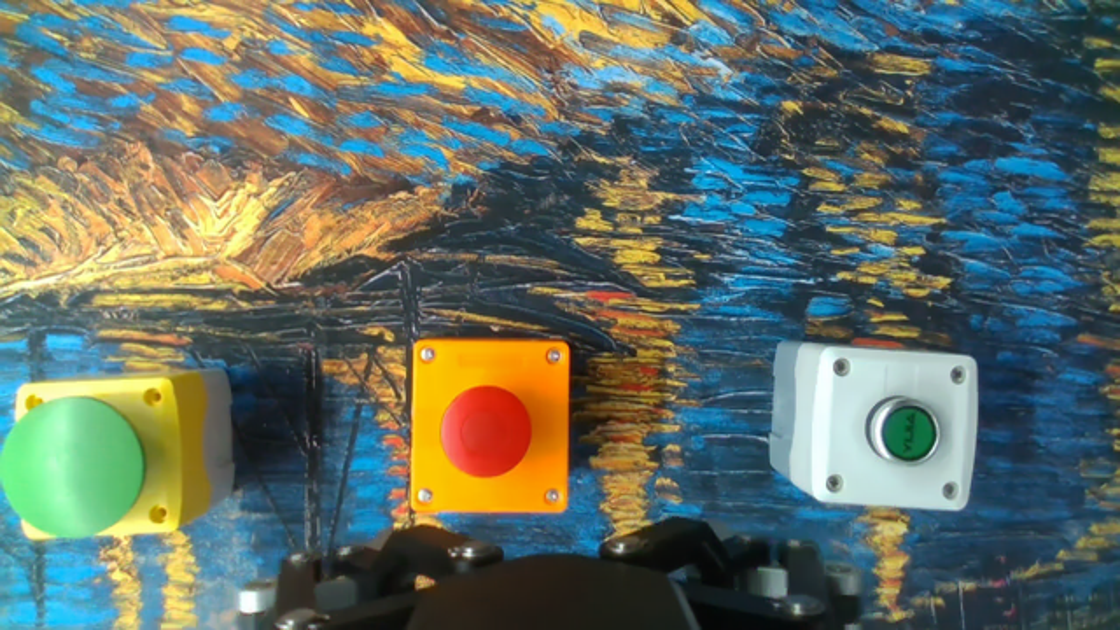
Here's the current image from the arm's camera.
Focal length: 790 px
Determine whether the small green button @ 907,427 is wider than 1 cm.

yes

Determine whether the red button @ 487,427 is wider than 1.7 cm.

yes

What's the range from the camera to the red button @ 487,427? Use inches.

around 13.4 in

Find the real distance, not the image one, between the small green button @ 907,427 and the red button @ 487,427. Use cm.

around 18.4 cm

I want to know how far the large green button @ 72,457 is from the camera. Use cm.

around 33.2 cm

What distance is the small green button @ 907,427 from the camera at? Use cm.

around 34.8 cm

